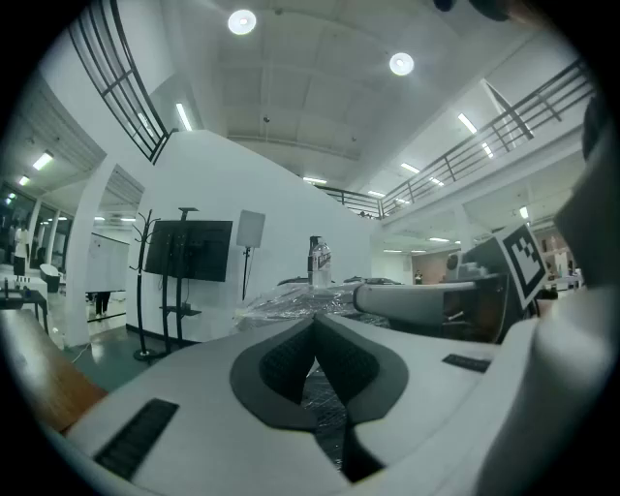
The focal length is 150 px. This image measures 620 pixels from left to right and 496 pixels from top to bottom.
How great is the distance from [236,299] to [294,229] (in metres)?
1.366

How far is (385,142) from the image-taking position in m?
4.120

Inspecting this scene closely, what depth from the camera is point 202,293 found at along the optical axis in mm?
1638

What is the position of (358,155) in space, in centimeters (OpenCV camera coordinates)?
(196.4, -380.7, 545.8)

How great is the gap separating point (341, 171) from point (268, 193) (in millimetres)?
5299

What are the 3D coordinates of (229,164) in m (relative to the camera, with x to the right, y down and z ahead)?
(-1.440, -1.411, 2.145)

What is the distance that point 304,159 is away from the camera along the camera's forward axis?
5806 mm

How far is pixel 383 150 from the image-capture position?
436.6 cm

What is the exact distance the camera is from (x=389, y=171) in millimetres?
5154

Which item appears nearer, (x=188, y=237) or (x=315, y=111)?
(x=188, y=237)

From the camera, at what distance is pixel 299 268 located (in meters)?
2.253

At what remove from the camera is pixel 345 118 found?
3.921 metres

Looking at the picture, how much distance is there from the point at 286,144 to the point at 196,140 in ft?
12.639

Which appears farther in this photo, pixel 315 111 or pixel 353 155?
pixel 353 155

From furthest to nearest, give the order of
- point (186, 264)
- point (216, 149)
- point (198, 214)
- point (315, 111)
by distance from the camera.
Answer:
point (315, 111)
point (216, 149)
point (198, 214)
point (186, 264)

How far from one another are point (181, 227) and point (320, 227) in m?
2.043

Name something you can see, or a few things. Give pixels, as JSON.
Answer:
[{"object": "water bottle", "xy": [319, 263]}]

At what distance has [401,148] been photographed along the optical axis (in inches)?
145.51
